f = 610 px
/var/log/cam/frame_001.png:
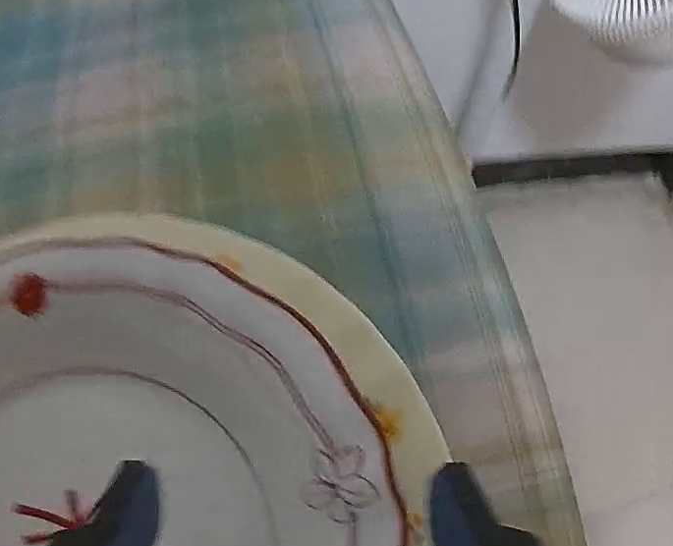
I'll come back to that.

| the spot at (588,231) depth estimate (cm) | 113.1 |
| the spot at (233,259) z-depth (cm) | 17.5 |
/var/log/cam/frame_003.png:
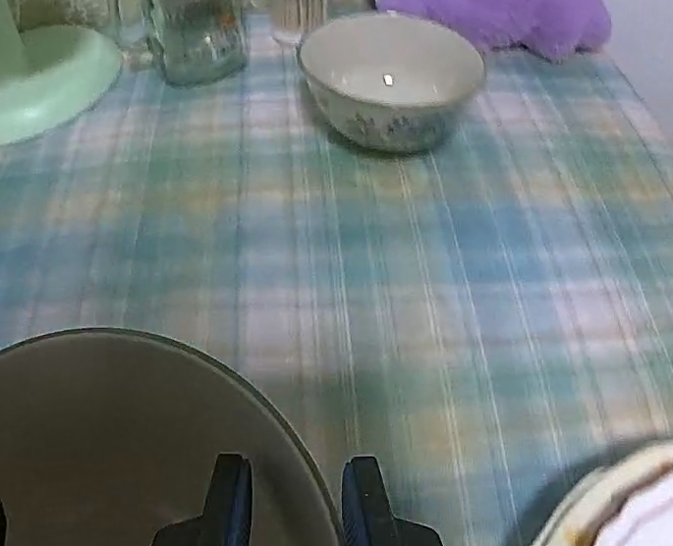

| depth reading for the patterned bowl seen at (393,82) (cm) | 43.2 |
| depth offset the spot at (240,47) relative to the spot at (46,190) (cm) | 6.9 |
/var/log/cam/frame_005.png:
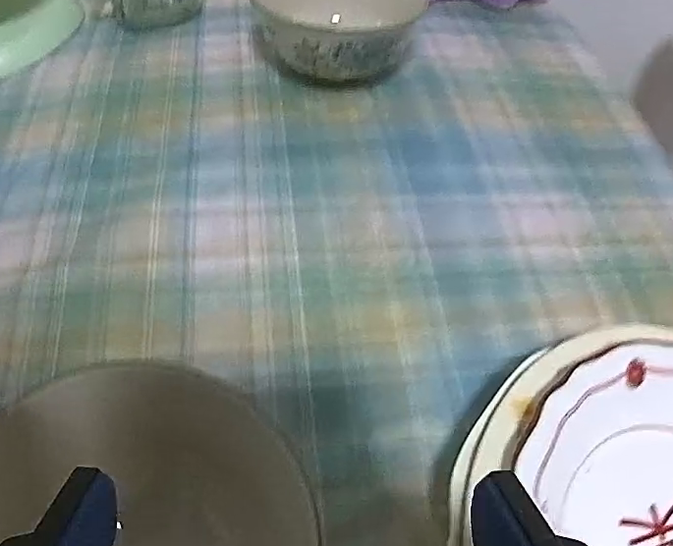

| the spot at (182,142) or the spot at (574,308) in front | spot at (574,308) |
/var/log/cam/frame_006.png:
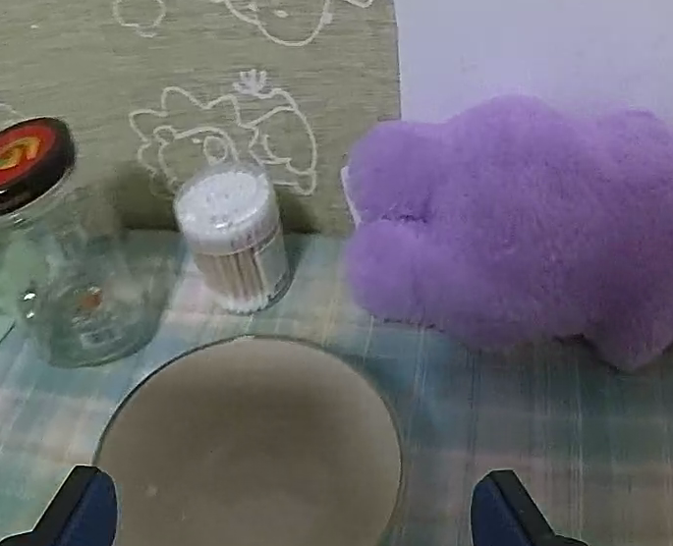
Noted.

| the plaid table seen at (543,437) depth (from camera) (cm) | 29.1 |
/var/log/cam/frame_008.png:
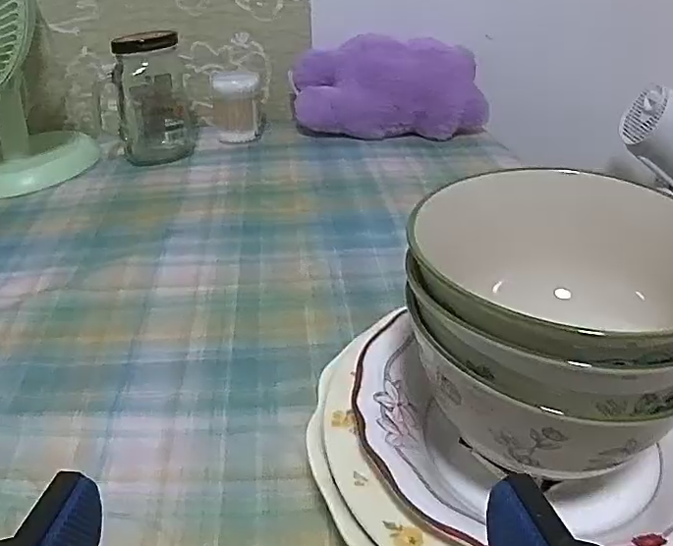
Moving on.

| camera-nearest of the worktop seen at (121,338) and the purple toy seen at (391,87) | worktop |
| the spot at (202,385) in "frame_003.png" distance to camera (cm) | 12.0 |
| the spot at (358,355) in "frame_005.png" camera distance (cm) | 29.9 |
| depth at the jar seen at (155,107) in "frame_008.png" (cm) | 60.3 |
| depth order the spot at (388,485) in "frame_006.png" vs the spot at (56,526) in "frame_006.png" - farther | spot at (388,485) in "frame_006.png" |
